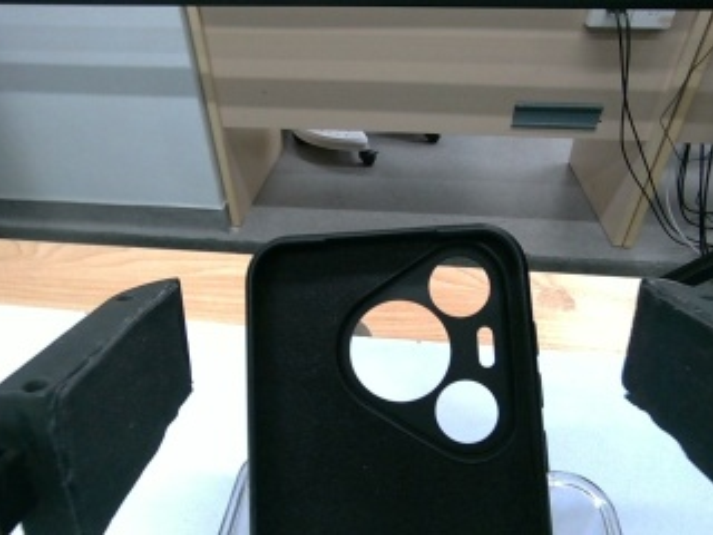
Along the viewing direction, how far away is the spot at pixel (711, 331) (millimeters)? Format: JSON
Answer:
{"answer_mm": 71}
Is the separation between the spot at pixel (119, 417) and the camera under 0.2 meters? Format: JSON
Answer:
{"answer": true}
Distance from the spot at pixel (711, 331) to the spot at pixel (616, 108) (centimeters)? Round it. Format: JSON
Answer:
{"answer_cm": 131}
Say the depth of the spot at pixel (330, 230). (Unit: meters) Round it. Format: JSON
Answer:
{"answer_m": 1.53}
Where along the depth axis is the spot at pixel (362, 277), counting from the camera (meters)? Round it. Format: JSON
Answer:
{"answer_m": 0.14}
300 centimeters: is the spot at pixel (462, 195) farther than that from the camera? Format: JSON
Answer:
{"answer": false}
